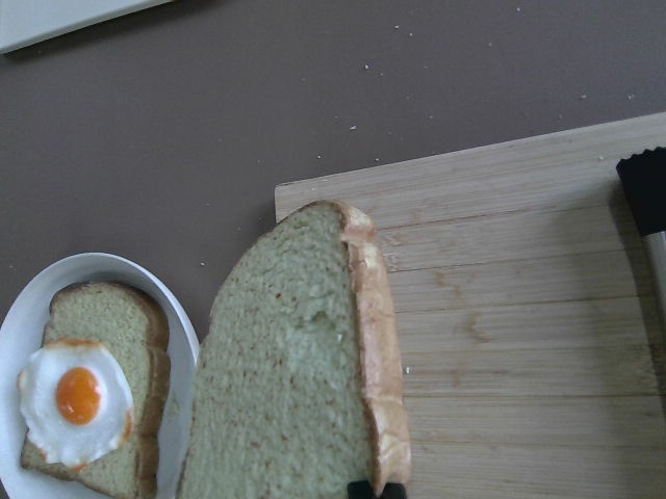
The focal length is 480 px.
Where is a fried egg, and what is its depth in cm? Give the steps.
Location: (77, 405)
Endpoints: (42, 348), (104, 454)
Apparent size = sqrt((104 - 42)**2 + (454 - 348)**2) = 123 px
Real size ~ 9.1 cm
Distance from the camera = focal length * real size / apparent size = 480 * 9.1 / 123 = 35.5 cm
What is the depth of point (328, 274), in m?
0.159
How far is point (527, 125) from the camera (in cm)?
28.6
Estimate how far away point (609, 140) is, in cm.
25.2
